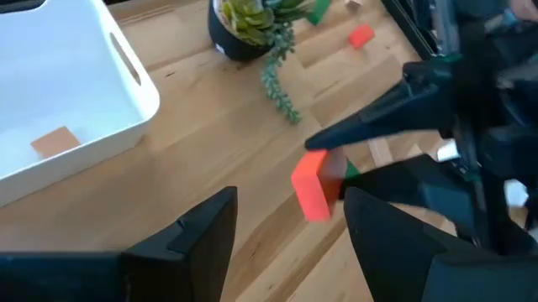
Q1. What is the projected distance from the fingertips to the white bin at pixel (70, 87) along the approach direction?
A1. About 7.3in.

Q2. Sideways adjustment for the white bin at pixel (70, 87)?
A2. Left by 8.5in.

